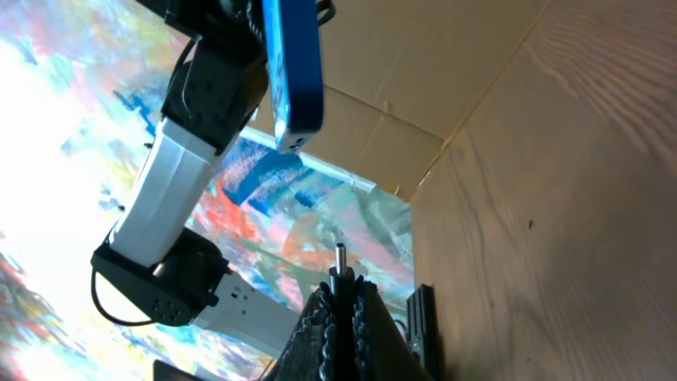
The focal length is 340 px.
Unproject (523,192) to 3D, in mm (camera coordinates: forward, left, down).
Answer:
(509, -280, 5)

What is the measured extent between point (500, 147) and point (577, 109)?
6.21 inches

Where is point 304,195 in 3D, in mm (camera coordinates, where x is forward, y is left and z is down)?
(1064, 97, 20)

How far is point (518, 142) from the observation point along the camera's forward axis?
0.572 meters

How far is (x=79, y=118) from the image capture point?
105.3 cm

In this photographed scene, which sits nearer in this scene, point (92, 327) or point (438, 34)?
point (438, 34)

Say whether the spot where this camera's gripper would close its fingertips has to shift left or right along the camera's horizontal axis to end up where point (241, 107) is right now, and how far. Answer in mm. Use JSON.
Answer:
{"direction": "left", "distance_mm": 72}

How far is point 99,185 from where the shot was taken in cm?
118.7

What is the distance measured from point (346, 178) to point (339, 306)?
91.3 centimetres

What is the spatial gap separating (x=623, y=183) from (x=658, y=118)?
0.074 m

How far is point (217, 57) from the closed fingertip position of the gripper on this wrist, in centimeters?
21.4

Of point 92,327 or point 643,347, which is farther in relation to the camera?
point 92,327

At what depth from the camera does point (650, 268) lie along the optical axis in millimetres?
299

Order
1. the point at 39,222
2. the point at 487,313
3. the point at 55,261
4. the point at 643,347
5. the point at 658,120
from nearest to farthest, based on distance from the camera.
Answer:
the point at 643,347 → the point at 658,120 → the point at 487,313 → the point at 39,222 → the point at 55,261

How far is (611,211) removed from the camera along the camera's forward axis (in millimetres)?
356

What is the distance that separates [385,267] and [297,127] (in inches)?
44.75

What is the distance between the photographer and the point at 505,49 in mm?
720

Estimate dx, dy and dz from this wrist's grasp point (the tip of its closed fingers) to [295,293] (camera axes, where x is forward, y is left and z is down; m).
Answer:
(1.211, 0.151, 0.364)

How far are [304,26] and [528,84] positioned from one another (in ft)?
2.219

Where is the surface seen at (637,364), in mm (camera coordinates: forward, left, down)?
(279, -247, 144)

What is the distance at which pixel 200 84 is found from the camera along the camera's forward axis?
0.819 feet

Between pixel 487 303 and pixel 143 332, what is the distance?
5.518 feet

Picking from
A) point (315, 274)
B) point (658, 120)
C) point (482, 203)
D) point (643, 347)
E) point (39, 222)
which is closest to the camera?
point (643, 347)

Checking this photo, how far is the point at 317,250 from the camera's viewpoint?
117.3 centimetres

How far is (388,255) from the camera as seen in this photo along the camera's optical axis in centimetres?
113.0

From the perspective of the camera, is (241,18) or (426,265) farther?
(426,265)

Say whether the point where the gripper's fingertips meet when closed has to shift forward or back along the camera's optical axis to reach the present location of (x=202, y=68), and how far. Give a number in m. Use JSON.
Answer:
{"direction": "forward", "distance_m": 0.151}
